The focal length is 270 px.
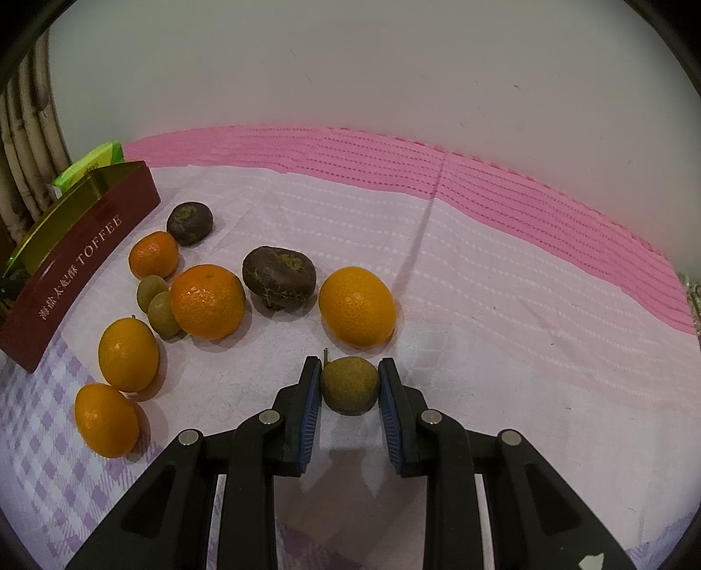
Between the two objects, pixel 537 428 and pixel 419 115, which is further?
pixel 419 115

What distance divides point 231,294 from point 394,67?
32.7 cm

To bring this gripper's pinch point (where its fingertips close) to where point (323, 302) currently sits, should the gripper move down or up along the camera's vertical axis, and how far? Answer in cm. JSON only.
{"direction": "up", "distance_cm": 3.4}

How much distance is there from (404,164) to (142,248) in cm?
26.2

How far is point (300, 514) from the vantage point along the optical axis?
8.6 centimetres

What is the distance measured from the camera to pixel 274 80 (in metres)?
0.29

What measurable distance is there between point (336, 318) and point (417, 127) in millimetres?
301

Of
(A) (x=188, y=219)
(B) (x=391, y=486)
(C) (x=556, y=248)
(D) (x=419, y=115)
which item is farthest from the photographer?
(D) (x=419, y=115)

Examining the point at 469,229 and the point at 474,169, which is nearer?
the point at 469,229

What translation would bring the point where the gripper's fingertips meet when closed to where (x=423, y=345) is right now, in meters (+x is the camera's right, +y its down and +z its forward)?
(0.037, -0.012, 0.006)

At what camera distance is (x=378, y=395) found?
11.4 cm

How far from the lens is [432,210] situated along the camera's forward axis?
0.20 meters

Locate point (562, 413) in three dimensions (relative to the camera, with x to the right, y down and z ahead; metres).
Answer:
(0.124, 0.067, 0.109)

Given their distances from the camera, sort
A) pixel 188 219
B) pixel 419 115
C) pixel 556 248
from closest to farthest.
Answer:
1. pixel 188 219
2. pixel 556 248
3. pixel 419 115

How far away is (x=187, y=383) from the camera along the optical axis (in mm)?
119

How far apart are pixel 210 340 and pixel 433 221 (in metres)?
0.18

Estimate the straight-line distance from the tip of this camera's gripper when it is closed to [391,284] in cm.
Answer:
6.0

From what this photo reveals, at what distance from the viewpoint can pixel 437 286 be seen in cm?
16.0

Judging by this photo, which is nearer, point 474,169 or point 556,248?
point 556,248

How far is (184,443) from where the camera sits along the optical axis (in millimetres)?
61

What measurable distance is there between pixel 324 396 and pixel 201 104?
514 millimetres

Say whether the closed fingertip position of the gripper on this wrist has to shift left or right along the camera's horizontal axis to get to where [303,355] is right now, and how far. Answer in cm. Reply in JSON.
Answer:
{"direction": "left", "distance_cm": 2.4}

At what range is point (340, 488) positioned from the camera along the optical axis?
3.71 inches

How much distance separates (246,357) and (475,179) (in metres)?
0.28

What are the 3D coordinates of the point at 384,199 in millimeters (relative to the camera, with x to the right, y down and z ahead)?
(30, -84, 219)

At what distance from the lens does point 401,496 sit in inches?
3.62

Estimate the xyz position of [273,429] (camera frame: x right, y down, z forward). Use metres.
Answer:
(-0.023, 0.040, 0.073)
